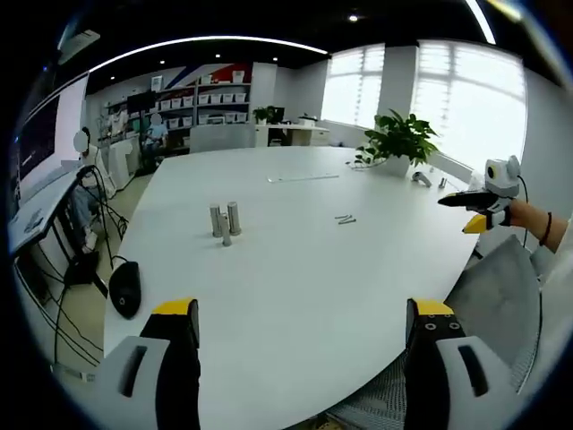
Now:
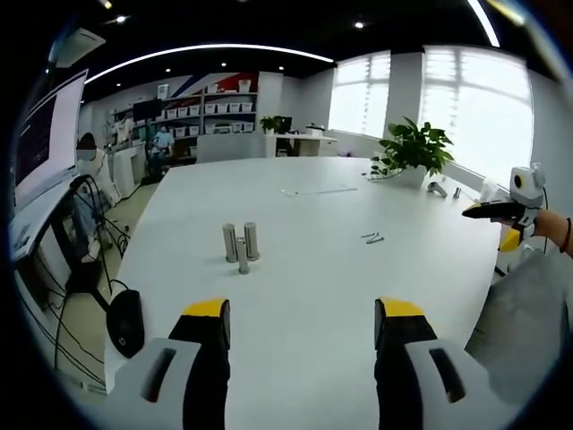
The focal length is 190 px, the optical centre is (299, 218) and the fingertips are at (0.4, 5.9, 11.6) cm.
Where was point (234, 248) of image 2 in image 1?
[218, 225]
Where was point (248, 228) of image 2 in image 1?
[231, 207]
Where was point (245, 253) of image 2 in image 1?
[228, 228]
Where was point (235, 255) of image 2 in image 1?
[220, 231]
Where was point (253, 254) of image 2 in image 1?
[236, 230]
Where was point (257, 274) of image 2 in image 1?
[239, 247]
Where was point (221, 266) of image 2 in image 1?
[207, 240]
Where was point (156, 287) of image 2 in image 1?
[152, 262]
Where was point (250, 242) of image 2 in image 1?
[233, 219]
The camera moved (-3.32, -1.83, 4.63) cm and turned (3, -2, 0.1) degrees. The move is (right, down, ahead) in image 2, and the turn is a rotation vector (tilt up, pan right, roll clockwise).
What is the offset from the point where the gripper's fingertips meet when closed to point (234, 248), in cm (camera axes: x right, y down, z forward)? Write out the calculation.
In image 1: (218, 225)
Lens distortion: too large to triangulate
Estimated depth ~ 29.9 cm
Right of the camera ~ -10.8 cm
Down from the camera ~ 5.0 cm
Offset = (right, down, depth) - fingertips = (-10.8, 5.0, 29.9) - (0.4, 5.9, 11.6) = (-11.2, -0.9, 18.3) cm
Is that point where the fingertips would close? no
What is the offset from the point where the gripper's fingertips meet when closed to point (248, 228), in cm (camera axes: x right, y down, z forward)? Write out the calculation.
In image 1: (231, 207)
Lens distortion: too large to triangulate
Estimated depth ~ 28.7 cm
Right of the camera ~ -7.9 cm
Down from the camera ~ 1.6 cm
Offset = (right, down, depth) - fingertips = (-7.9, 1.6, 28.7) - (0.4, 5.9, 11.6) = (-8.3, -4.3, 17.1) cm
Is that point where the fingertips would close? no
